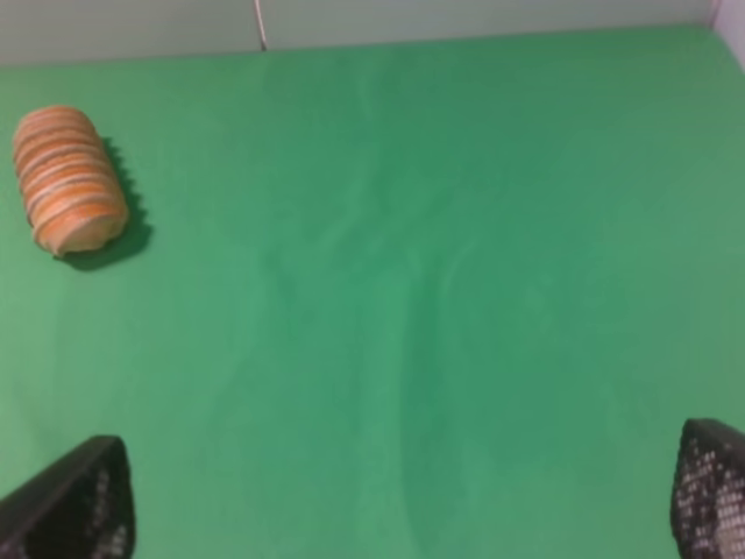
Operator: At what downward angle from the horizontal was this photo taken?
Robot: 48 degrees.
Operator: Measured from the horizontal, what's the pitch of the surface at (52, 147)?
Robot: 5 degrees.
